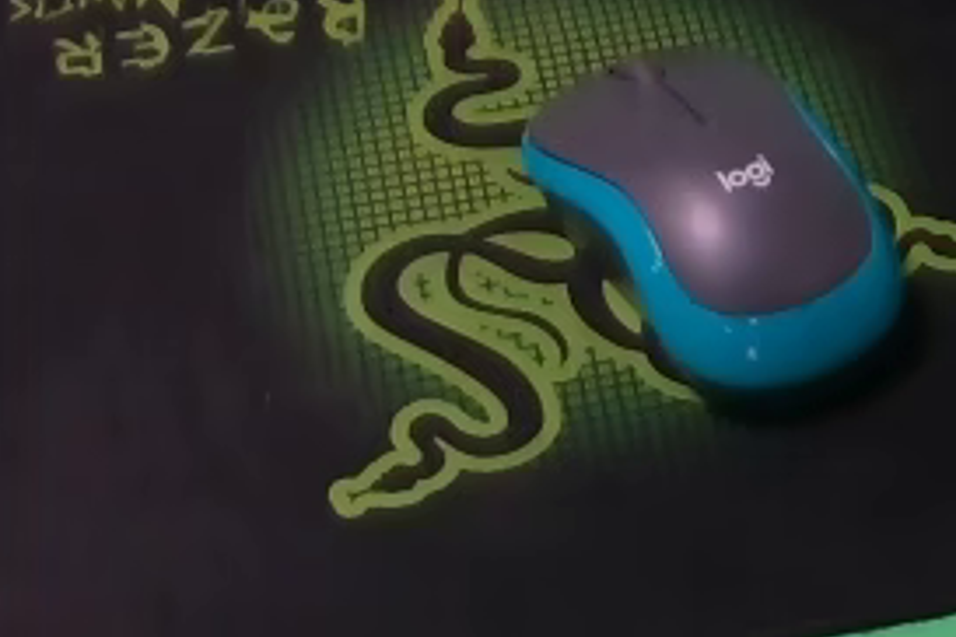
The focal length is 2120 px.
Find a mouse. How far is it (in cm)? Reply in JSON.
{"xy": [740, 218], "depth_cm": 41.6}
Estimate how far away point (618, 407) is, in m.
0.436
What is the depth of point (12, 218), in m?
0.462
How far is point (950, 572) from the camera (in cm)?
41.6
